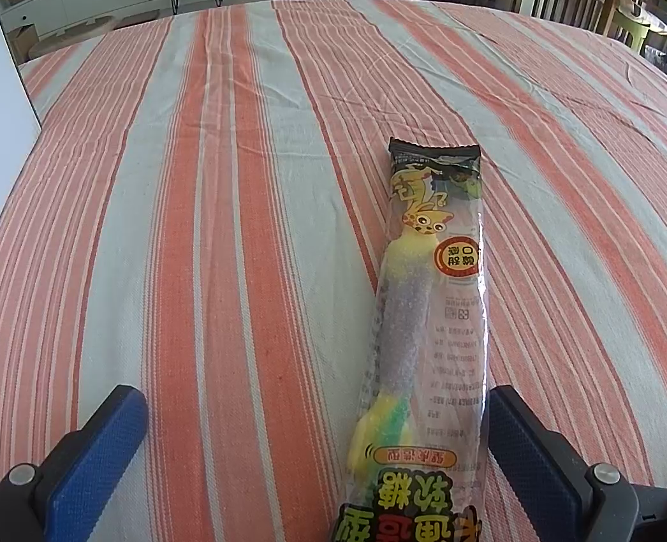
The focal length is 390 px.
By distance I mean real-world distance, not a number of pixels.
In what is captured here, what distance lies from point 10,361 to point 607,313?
237 millimetres

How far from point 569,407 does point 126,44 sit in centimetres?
41.4

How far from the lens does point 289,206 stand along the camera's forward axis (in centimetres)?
15.9

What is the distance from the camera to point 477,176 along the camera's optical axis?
0.155 m

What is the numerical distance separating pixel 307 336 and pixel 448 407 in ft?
0.162

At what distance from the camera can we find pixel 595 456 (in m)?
0.099

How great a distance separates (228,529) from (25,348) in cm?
10.0

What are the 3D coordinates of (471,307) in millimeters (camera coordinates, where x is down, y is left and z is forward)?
(11, -43, 118)

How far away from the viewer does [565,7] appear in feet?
4.586

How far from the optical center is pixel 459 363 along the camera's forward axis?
0.108m

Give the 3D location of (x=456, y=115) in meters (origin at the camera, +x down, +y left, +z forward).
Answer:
(-0.091, -0.073, 0.211)

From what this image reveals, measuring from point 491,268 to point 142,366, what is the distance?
0.131 meters

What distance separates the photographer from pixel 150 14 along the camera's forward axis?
6.055ft

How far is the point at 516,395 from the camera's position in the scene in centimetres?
9.7

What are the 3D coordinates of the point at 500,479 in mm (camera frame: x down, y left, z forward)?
(61, -50, 98)

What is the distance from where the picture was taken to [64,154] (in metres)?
0.182

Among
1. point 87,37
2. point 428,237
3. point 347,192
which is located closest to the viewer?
point 428,237

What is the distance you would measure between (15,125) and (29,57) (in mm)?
2512

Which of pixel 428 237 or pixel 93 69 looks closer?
pixel 428 237

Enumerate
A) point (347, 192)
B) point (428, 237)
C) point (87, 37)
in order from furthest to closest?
point (87, 37), point (347, 192), point (428, 237)

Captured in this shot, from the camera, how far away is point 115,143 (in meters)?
0.187

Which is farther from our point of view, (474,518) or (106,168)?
(106,168)

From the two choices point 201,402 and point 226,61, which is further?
point 226,61
